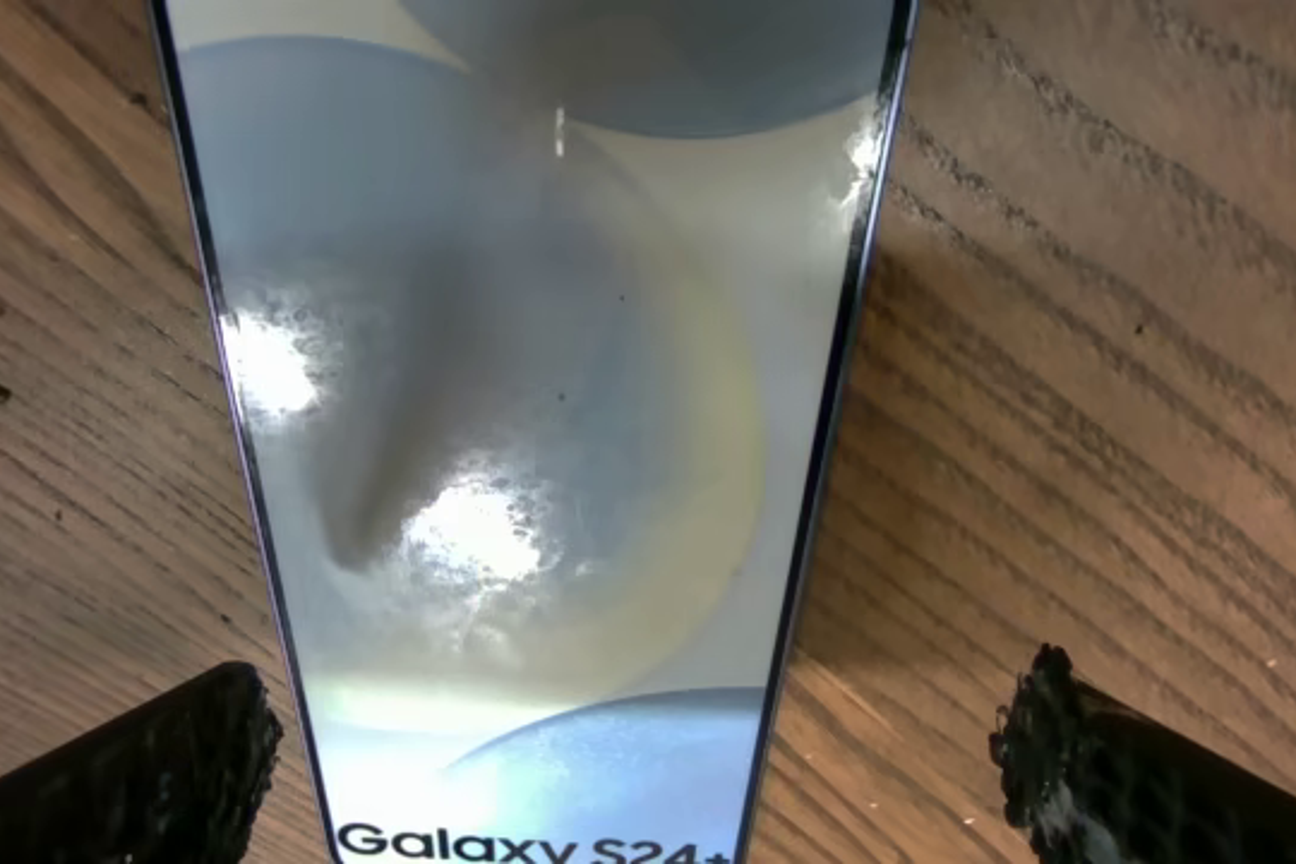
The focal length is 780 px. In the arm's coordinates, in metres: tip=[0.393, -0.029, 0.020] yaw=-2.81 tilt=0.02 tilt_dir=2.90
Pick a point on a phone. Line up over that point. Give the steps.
Phone: at (536, 193)
Spot straight below the gripper: (643, 611)
Gap right in the image ≈ -0.012 m
Gap up in the image ≈ 0.058 m
Image right, in the arm's axes = (cos(yaw), sin(yaw)) = (cos(-2.81), sin(-2.81)) = (-0.946, -0.326)
Image up, in the arm's axes = (-sin(yaw), cos(yaw)) = (0.326, -0.946)
Move = gap right × image right + gap up × image up = -0.012 × (-0.946, -0.326) + 0.058 × (0.326, -0.946) = (0.030, -0.051) m
Target = tip + move = (0.393, -0.029) + (0.030, -0.051) = (0.423, -0.080) m
Distance to move = √(0.030² + (-0.051)²) = 0.059 m
Lined up to begin with (within 0.02 m)? 0.059 ≥ 0.02, so no
